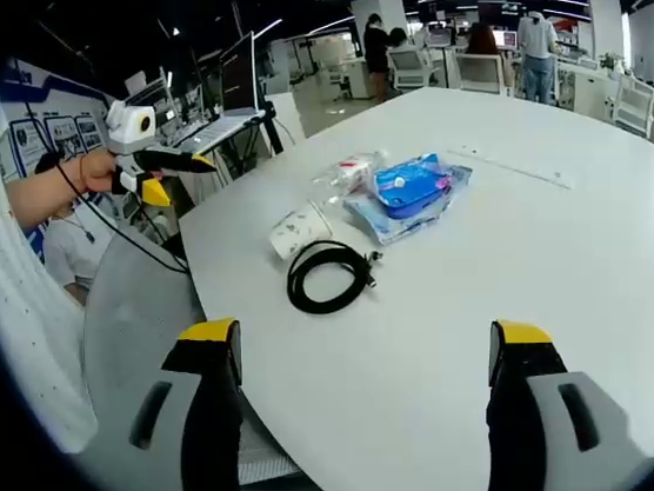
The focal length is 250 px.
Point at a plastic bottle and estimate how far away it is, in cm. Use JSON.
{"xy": [353, 172], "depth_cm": 44.7}
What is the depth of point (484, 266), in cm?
28.1
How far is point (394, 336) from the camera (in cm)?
24.0
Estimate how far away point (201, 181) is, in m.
1.68
